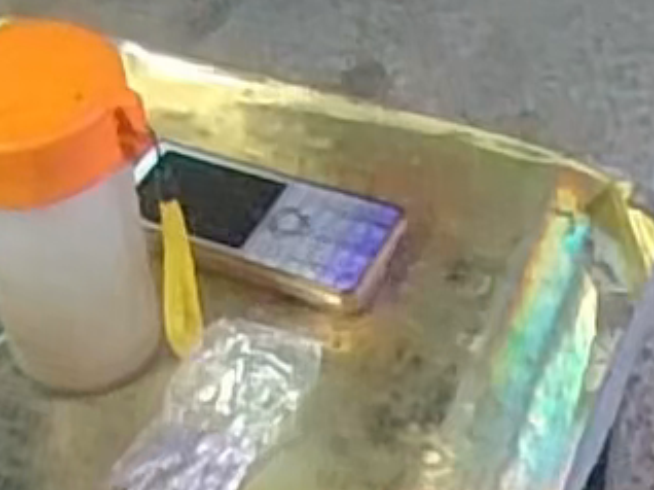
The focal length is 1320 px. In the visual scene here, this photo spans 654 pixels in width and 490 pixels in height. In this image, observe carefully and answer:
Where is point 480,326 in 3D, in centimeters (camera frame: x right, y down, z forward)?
(5.9, 3.2, 51.9)

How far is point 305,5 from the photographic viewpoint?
1.66m

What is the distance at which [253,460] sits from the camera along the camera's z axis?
18.72 inches

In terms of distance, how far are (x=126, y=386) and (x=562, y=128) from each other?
105.1 cm

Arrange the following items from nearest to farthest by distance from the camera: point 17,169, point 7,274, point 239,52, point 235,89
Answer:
point 17,169
point 7,274
point 235,89
point 239,52

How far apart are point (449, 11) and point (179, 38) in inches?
13.33

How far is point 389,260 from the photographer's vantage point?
544 millimetres

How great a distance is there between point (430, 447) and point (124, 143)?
156 mm

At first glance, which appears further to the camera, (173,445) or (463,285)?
(463,285)

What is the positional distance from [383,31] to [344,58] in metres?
0.07

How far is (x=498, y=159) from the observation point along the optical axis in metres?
0.59

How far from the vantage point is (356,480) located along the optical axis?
1.550ft

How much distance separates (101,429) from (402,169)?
18.0cm

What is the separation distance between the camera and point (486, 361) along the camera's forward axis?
50.7cm

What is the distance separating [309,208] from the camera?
54.6 centimetres

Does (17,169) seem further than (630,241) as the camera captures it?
No

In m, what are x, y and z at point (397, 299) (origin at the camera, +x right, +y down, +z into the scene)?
(0.028, 0.022, 0.533)

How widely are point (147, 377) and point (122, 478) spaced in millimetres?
52

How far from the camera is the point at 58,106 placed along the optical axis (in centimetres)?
42.1

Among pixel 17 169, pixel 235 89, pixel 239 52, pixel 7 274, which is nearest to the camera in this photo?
pixel 17 169

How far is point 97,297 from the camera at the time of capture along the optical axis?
48.2 centimetres

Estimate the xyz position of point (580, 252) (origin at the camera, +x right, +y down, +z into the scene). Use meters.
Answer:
(0.106, 0.003, 0.561)

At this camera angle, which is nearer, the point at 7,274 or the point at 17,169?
the point at 17,169
